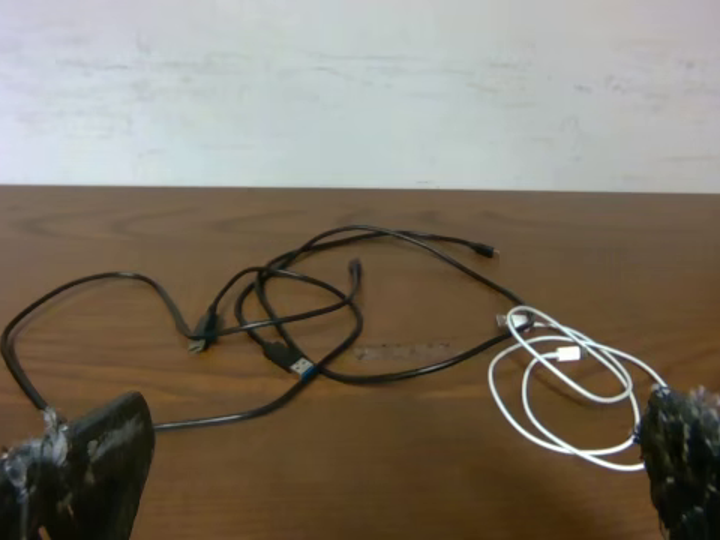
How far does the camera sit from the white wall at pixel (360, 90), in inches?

21.8in or so.

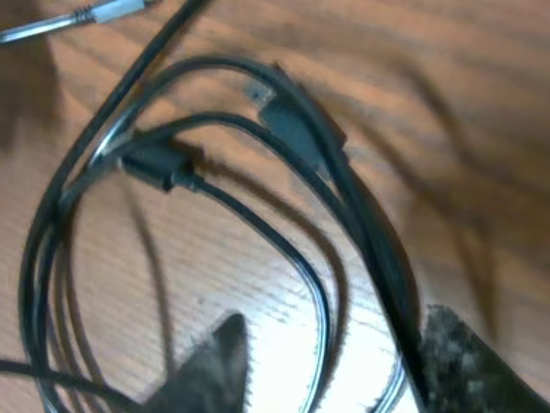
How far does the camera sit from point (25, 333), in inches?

8.2in or so.

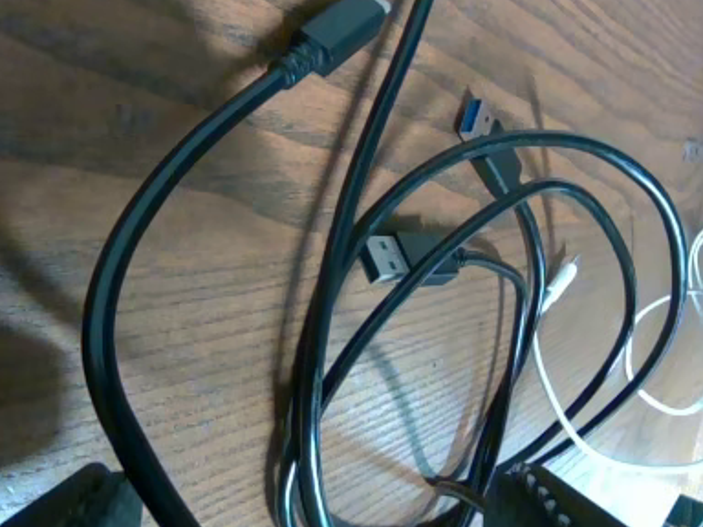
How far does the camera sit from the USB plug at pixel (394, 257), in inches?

6.4in or so.

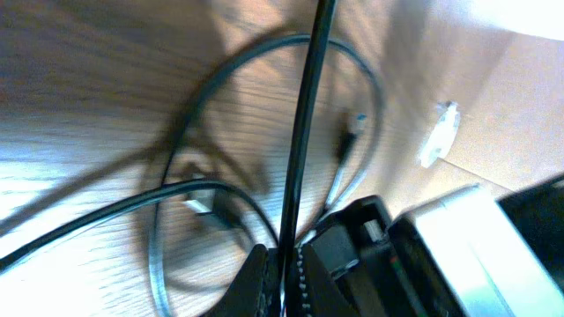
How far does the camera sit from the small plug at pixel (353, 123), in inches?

8.7in or so.

